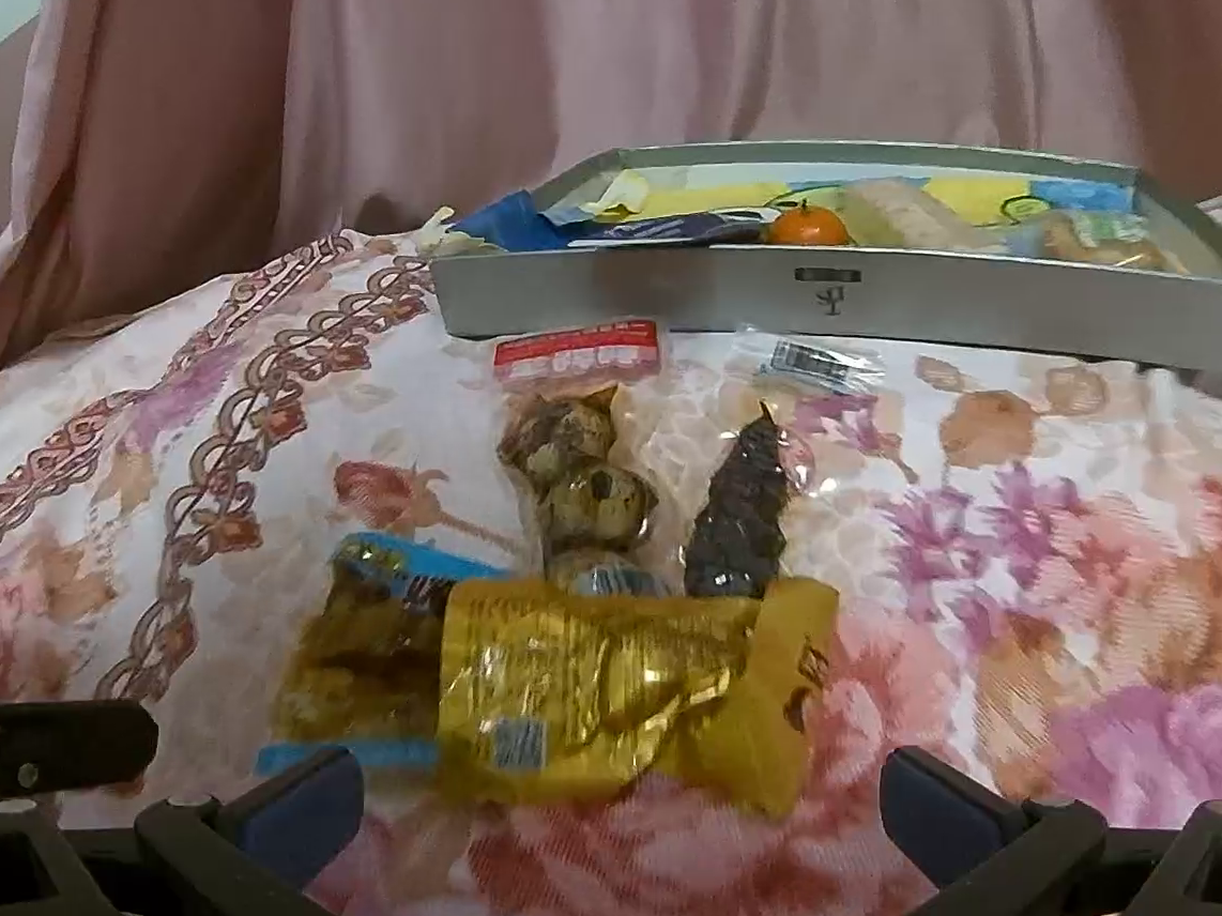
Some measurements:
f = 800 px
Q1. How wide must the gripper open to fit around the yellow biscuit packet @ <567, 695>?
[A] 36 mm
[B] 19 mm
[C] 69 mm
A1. C

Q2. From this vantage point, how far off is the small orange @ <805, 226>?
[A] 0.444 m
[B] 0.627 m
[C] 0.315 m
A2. C

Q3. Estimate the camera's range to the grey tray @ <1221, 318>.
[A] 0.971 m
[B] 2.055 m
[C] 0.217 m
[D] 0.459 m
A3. C

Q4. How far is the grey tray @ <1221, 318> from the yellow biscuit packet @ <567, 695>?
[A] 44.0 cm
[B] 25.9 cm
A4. B

